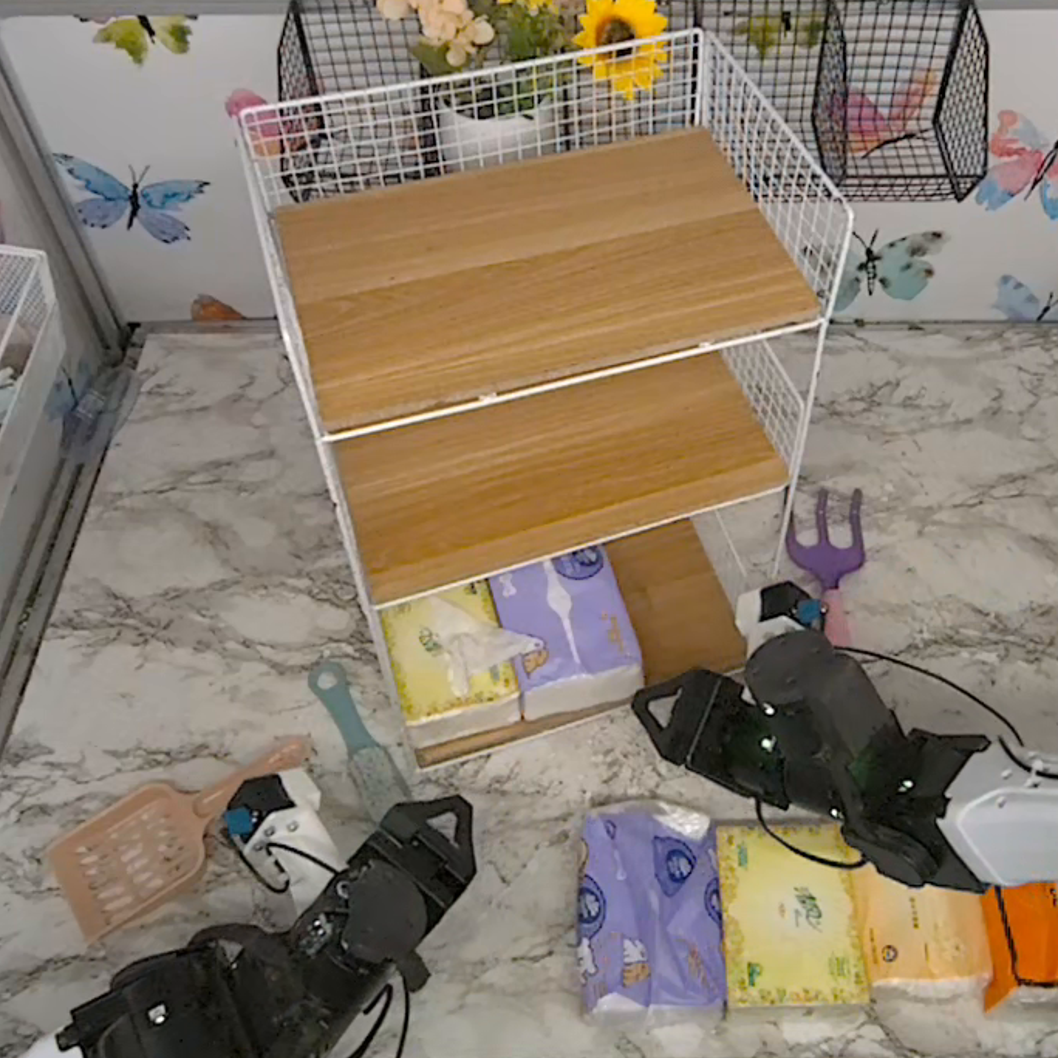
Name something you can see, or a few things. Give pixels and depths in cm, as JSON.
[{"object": "yellow tissue pack bottom shelf", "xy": [453, 651], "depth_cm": 90.9}, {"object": "artificial flower bouquet in pot", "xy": [501, 31], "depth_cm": 86.9}, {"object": "white wire three-tier shelf", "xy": [566, 308], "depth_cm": 67.2}]
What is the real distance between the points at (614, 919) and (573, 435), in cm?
34.4
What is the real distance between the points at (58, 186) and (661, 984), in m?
0.890
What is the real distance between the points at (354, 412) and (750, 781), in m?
0.364
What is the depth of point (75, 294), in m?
1.190
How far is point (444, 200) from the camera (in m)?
0.745
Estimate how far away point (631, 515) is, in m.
0.777
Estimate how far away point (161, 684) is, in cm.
97.9
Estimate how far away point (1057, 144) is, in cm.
110.5
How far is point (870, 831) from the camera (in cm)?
67.2
